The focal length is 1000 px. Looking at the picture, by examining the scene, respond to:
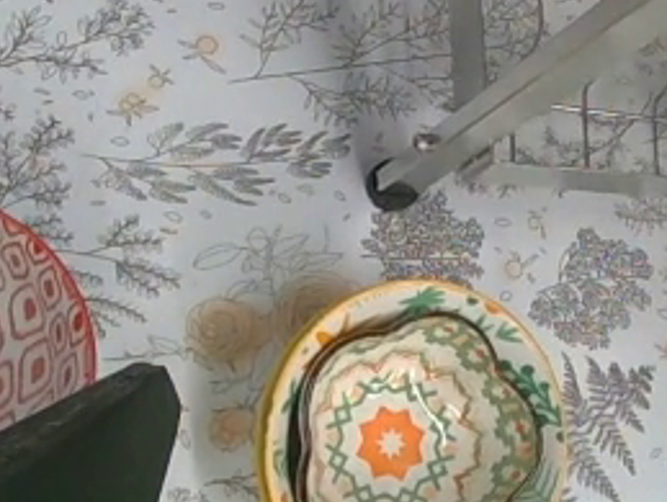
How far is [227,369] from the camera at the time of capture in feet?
1.376

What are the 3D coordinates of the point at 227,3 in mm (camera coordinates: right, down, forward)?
(-45, -108, 449)

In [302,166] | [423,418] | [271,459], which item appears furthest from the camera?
[302,166]

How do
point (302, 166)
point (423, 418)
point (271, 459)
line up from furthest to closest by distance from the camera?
point (302, 166)
point (423, 418)
point (271, 459)

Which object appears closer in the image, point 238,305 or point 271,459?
point 271,459

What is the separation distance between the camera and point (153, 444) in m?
0.145

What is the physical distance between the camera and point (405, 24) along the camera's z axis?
47.4 cm

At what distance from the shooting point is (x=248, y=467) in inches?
16.33

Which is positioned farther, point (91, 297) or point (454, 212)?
point (454, 212)

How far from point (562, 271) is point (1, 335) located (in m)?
0.249

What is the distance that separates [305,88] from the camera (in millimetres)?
453

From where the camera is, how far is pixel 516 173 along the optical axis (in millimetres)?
456

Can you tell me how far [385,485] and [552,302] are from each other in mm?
131

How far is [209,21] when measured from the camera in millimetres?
445

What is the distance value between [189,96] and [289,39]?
0.176 feet

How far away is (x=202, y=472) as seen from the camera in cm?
40.9

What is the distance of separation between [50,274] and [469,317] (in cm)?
15.3

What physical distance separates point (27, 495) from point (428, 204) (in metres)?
0.365

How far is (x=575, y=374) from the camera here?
1.537ft

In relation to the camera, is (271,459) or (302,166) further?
(302,166)

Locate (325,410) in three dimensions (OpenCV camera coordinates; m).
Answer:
(-0.002, 0.062, 0.392)

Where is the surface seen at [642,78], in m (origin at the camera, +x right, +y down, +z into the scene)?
(0.163, -0.092, 0.513)

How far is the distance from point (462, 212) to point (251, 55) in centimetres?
11.8
